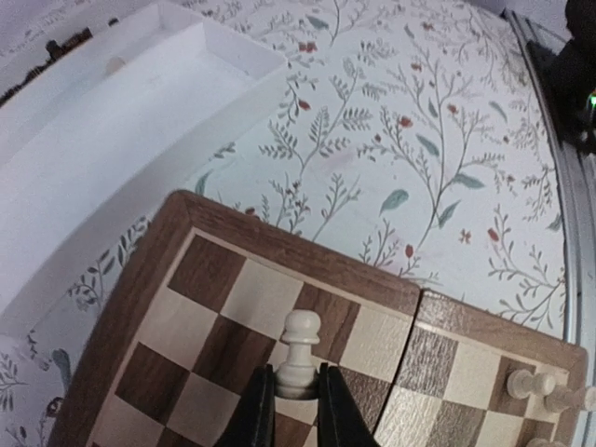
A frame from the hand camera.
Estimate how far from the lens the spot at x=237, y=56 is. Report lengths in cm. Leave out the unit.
23.1

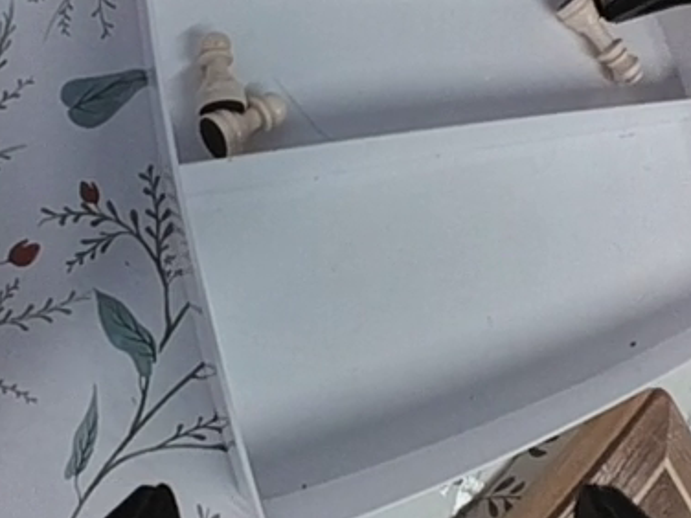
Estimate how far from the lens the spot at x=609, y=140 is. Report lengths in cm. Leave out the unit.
25.7

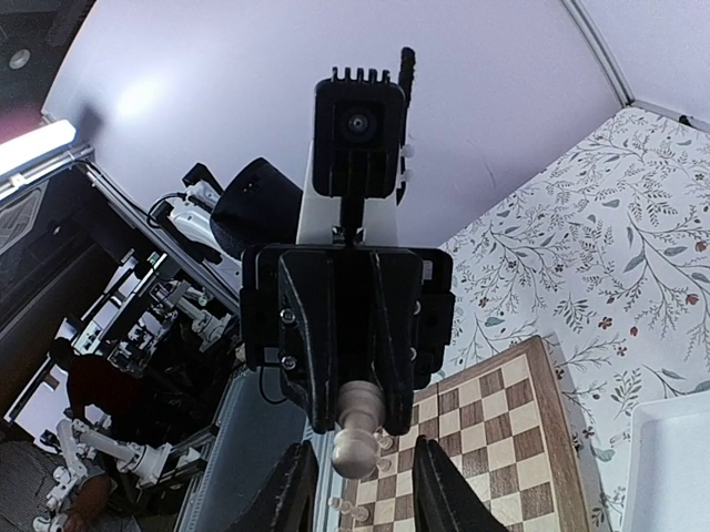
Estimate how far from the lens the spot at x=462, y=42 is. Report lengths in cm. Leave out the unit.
60.9

